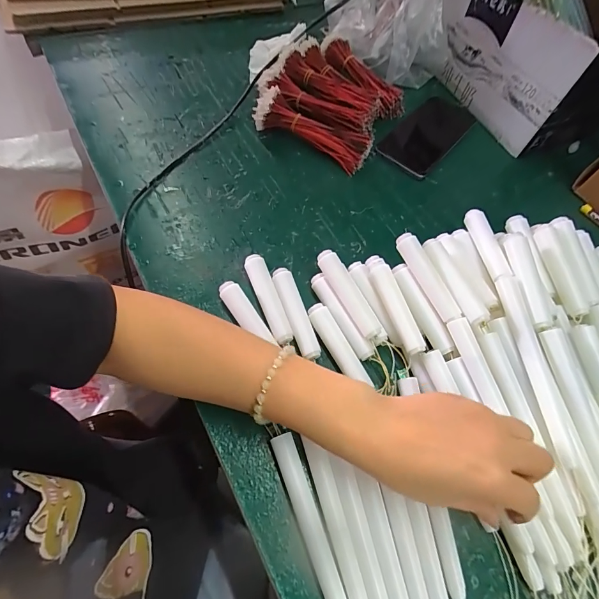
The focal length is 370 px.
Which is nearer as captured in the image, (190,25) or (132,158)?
(132,158)

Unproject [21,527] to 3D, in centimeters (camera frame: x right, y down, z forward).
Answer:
(-16.0, 13.1, 21.2)

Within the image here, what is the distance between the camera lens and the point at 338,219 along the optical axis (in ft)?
1.33

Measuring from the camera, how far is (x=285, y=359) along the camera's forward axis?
9.93 inches

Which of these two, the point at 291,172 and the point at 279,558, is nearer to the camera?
the point at 279,558

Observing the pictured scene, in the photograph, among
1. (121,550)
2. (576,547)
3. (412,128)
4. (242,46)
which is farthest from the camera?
(412,128)

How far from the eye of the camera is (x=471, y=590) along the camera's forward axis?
0.851 ft

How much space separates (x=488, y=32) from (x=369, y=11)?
5.90 inches

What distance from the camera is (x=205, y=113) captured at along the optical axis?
465mm

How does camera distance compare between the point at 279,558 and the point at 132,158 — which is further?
the point at 132,158

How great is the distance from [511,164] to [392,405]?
0.40 m

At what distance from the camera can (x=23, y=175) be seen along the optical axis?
0.47 meters

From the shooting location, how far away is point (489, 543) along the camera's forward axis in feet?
0.90

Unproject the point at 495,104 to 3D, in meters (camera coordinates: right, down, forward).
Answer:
(0.248, -0.247, 0.468)

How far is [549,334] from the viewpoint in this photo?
0.29 metres

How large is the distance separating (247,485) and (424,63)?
1.776 feet

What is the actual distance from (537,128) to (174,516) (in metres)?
0.65

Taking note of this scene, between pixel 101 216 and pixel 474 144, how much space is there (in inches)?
22.83

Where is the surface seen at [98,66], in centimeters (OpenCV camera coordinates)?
(-26.4, -30.5, 48.4)

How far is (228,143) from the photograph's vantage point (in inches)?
17.54

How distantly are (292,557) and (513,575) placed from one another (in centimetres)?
16.0

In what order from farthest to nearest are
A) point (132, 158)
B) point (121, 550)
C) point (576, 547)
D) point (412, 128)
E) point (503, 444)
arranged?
1. point (412, 128)
2. point (132, 158)
3. point (121, 550)
4. point (576, 547)
5. point (503, 444)

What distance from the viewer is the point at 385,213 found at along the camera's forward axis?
1.368 feet
